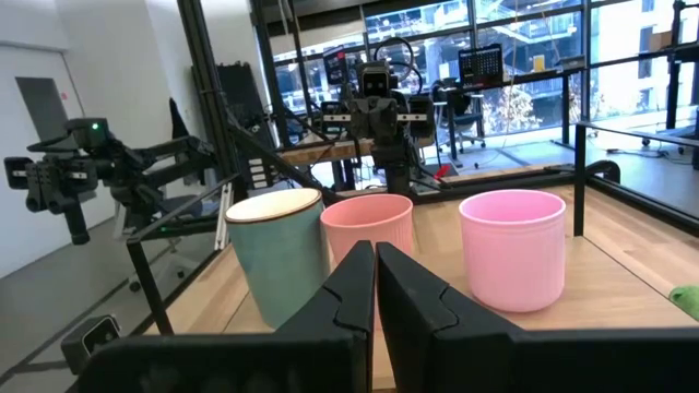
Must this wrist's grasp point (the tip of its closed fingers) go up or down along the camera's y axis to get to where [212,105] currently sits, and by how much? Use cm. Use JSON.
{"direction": "up", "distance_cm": 20.4}

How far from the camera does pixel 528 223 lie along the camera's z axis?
26.8cm

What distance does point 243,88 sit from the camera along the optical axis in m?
4.473

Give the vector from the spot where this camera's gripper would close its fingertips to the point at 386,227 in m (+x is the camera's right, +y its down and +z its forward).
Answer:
(0.020, 0.007, 0.179)

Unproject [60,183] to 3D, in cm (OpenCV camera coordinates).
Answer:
(-50.9, -2.1, 62.3)

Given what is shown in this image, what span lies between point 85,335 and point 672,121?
4.829 metres

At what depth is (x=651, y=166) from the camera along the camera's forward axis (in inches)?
122.77

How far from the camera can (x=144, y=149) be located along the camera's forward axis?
0.869 metres

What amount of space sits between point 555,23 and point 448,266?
4569 mm

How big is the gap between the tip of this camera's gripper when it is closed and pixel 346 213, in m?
0.233

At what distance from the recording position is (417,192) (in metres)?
0.778

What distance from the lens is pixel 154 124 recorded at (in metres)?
3.851

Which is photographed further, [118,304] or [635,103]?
[635,103]

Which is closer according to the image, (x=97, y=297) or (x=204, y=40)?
(x=204, y=40)

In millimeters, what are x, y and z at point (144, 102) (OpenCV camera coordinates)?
(-2196, -1017, 3817)

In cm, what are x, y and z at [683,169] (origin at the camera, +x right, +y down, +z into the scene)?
(277.8, -21.7, 291.0)

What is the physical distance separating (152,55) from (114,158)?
11.745 feet

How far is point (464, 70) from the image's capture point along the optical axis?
3776mm

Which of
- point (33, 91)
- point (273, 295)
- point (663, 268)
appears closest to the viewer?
point (273, 295)

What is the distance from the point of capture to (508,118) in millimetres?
4172

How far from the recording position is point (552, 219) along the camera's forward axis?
0.269m

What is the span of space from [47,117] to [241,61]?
7.096 ft

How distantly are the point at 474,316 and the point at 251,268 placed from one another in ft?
0.927

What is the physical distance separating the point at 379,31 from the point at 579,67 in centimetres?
227.0

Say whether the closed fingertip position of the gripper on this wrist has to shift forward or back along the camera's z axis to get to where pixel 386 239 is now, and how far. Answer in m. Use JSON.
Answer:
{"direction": "forward", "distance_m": 0.181}

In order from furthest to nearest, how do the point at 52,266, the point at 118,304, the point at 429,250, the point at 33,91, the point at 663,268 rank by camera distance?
the point at 33,91 → the point at 52,266 → the point at 118,304 → the point at 429,250 → the point at 663,268

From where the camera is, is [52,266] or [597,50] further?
[597,50]
